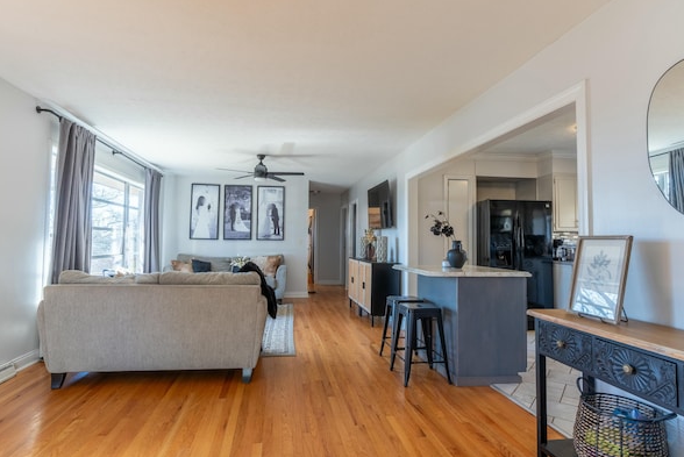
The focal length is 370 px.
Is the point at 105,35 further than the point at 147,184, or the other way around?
the point at 147,184

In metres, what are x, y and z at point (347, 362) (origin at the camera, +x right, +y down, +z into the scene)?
(0.05, 1.26, 3.47)

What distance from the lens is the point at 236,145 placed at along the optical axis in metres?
4.82

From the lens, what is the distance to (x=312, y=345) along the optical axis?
3990 millimetres

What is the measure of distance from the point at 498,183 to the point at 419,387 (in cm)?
405

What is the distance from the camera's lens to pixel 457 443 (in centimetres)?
211

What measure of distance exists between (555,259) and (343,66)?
3.98m

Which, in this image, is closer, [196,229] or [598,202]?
[598,202]

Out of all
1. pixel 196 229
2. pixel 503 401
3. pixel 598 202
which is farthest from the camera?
pixel 196 229

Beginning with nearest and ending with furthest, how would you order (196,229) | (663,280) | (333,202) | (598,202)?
(663,280) → (598,202) → (196,229) → (333,202)

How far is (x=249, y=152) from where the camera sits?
520 centimetres

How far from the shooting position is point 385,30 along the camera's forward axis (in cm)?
217

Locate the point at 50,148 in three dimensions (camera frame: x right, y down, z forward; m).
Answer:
(-2.87, -0.79, 3.50)

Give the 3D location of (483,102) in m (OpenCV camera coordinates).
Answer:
(1.18, -1.05, 3.10)

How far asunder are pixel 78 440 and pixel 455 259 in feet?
9.50

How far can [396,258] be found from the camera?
5365 mm

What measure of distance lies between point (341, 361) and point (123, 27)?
3.09 metres

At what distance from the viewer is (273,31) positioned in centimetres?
217

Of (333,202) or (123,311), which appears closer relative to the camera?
(123,311)

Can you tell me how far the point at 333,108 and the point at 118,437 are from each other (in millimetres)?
2947

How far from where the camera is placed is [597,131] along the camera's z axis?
77.2 inches

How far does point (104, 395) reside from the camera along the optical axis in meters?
2.63

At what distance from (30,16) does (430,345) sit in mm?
3661
